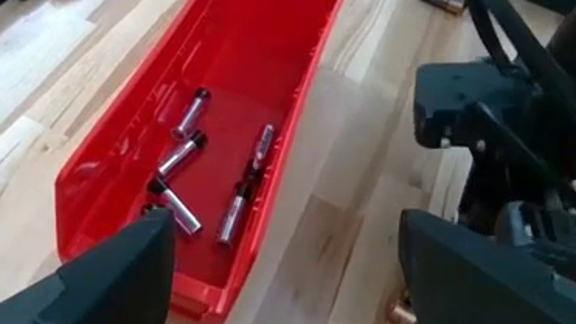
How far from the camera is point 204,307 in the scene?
26.9 cm

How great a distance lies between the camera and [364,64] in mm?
486

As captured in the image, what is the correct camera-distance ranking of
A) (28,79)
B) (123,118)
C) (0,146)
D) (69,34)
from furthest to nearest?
(69,34)
(28,79)
(0,146)
(123,118)

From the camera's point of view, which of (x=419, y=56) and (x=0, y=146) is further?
(x=419, y=56)

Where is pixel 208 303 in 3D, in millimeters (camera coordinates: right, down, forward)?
(-42, 75, 266)

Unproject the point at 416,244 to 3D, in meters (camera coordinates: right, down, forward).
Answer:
(0.025, 0.016, 0.100)

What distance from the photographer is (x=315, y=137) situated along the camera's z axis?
420mm

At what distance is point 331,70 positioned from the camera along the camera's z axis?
471 millimetres

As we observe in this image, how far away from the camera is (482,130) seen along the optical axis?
0.29 metres

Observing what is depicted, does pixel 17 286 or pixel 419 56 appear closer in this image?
pixel 17 286

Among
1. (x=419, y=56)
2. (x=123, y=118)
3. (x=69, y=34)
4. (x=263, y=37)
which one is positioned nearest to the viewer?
(x=123, y=118)

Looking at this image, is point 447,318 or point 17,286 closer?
point 447,318

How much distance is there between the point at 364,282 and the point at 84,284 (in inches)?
11.90

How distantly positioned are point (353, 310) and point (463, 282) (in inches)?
10.49

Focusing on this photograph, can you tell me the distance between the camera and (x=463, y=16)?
1.867 feet

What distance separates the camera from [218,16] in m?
0.41

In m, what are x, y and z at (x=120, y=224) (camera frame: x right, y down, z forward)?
(-0.111, 0.041, 0.325)

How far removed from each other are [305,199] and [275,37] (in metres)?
0.17

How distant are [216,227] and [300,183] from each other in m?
0.08

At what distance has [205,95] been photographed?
40.0 cm

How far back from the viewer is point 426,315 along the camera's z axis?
9.7 cm

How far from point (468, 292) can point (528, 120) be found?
0.23 meters

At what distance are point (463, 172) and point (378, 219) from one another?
0.10 m
